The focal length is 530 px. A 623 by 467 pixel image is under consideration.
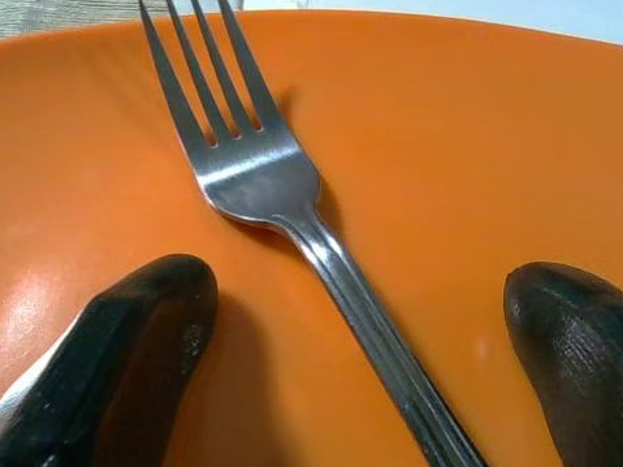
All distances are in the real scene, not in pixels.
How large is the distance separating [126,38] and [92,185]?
0.144ft

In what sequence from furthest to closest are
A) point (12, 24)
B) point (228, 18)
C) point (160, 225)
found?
point (12, 24) > point (228, 18) > point (160, 225)

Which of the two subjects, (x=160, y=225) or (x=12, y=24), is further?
(x=12, y=24)

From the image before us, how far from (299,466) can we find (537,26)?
15.7 cm

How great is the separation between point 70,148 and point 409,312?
0.084m

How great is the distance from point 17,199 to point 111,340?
63 mm

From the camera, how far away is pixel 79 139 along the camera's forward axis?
123mm

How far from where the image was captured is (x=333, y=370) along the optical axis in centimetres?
9.5

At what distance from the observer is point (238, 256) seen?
11.0 cm

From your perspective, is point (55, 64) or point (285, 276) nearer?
point (285, 276)

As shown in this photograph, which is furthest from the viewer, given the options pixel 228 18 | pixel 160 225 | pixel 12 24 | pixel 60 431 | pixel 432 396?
pixel 12 24

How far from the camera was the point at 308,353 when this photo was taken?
0.097 m

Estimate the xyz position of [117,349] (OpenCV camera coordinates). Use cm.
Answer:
(-2.4, 1.5, 6.7)

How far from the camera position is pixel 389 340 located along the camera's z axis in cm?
9.5

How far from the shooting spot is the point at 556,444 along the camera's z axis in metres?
0.083

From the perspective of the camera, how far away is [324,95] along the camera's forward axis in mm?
133

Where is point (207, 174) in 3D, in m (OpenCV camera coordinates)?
(-0.023, -0.013, 0.115)

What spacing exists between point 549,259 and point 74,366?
9.3 cm

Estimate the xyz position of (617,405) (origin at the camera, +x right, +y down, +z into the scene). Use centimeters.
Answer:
(3.9, 2.2, 6.7)

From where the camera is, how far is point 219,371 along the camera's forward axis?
0.314 feet

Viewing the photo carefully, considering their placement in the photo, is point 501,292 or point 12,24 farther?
point 12,24

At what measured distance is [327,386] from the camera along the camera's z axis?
3.68 inches

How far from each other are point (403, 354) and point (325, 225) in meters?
0.031
